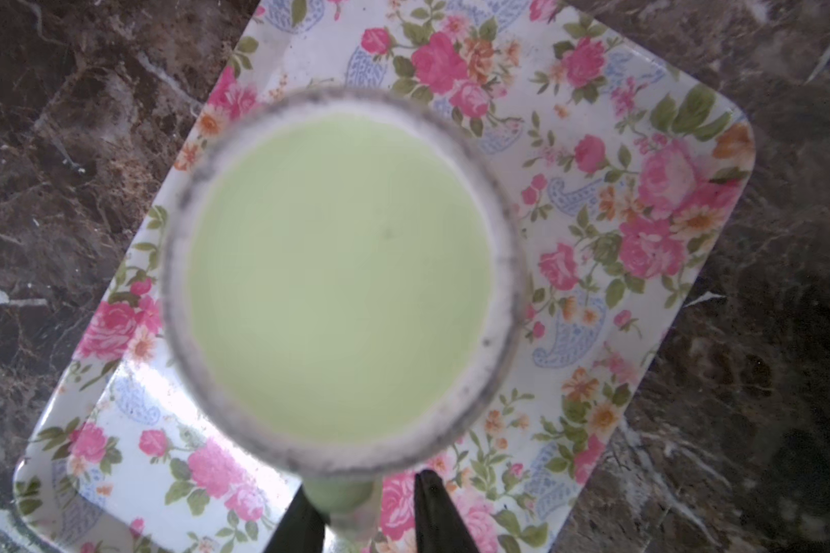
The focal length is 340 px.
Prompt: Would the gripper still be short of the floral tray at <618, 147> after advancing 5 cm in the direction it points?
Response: Yes

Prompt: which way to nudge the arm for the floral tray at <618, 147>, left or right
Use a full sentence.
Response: In the photo, the floral tray at <618, 147> is found to the right of the gripper.

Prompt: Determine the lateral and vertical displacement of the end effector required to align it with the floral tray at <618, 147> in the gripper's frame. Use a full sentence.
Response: The in-plane displacement from the gripper axis to the floral tray at <618, 147> amounts to 11.2 cm to the right and 7.4 cm up.

